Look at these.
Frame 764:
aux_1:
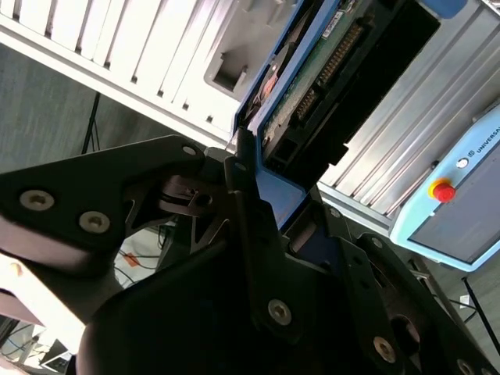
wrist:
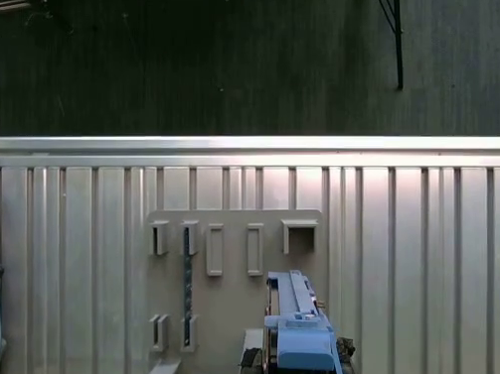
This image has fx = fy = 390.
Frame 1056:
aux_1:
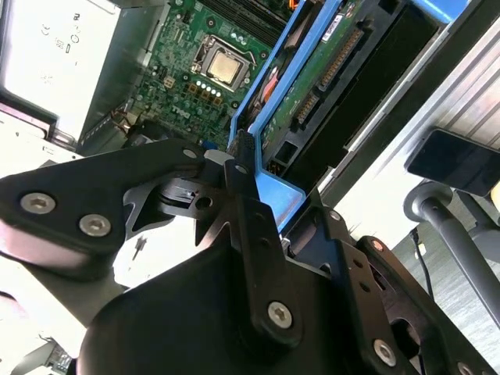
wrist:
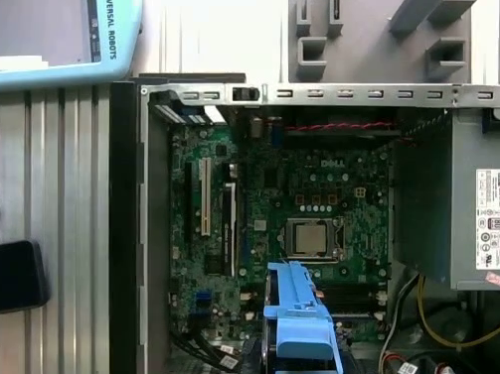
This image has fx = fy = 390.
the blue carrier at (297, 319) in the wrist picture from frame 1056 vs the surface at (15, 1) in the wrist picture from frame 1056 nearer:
blue carrier at (297, 319) in the wrist picture from frame 1056
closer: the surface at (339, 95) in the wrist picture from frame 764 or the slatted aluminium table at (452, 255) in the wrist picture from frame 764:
slatted aluminium table at (452, 255) in the wrist picture from frame 764
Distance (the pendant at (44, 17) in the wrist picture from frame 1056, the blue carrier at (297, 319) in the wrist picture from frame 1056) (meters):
0.45
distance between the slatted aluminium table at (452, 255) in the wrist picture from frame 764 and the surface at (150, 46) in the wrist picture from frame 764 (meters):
1.18
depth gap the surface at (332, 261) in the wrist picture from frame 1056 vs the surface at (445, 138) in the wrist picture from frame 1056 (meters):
0.13
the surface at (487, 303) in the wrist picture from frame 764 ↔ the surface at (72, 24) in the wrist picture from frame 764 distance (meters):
1.43
